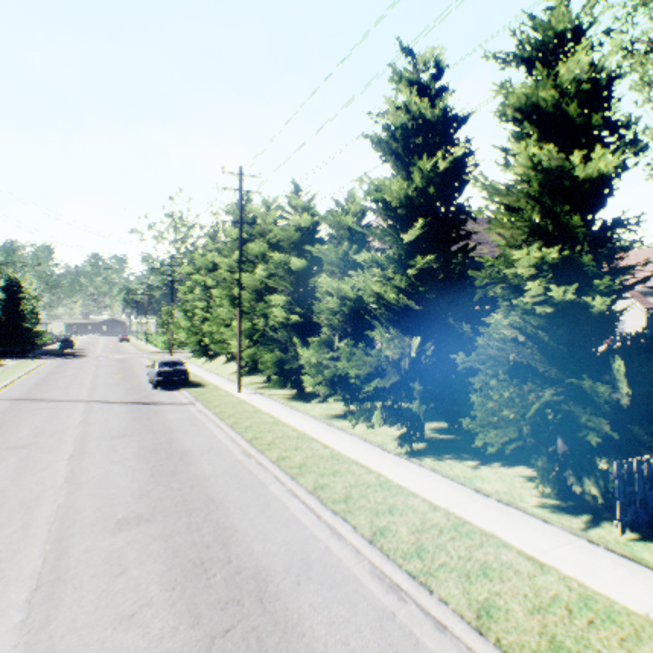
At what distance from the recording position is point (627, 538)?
781 centimetres

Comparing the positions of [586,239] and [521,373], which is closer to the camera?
[586,239]

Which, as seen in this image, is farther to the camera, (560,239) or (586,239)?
(560,239)

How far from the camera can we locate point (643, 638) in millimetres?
5211

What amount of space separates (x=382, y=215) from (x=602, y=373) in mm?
8846

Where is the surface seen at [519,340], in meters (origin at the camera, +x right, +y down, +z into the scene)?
(4.49, 0.29, 10.73)

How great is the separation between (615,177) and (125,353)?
65093 millimetres

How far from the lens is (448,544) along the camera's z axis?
781 cm

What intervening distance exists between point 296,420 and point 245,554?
10.3 meters

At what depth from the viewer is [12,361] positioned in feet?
175

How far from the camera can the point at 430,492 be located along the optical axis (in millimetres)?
10231

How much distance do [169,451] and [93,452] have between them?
2.12 meters

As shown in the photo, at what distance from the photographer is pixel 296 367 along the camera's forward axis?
24.9 m

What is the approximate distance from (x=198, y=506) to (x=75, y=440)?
27.2 feet

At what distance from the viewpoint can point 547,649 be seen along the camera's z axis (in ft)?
17.1

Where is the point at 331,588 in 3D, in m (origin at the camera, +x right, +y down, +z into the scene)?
(0.13, 3.60, 6.99)

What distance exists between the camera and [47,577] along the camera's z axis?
7830 mm

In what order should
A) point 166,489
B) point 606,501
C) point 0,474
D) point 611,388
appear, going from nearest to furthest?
point 611,388
point 606,501
point 166,489
point 0,474

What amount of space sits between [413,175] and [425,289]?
3.26 m

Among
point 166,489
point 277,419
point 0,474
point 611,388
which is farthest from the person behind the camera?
point 277,419

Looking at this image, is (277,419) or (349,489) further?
(277,419)

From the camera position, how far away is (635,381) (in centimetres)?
822

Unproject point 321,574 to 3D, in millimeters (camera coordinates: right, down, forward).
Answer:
(-1, 3596, 7380)
